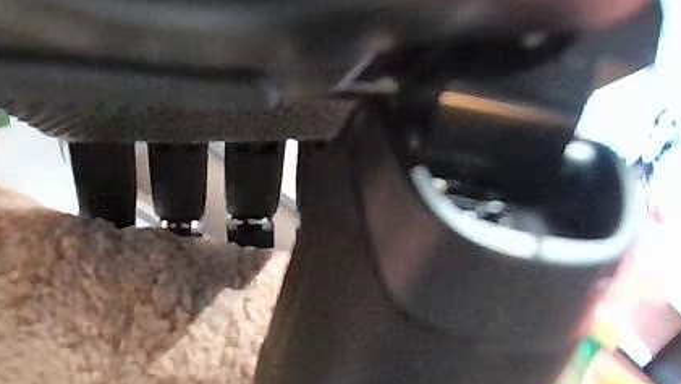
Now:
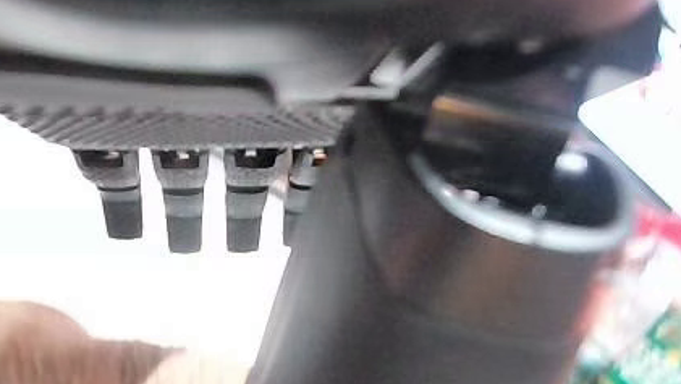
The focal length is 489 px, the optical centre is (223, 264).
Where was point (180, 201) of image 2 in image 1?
moved
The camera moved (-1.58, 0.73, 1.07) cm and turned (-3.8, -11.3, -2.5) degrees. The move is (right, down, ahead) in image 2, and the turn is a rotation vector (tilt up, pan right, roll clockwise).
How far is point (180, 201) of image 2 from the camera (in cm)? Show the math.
Same point in image 1: it moved, so can't triangulate
Depth by eye ≈ 15.2 cm
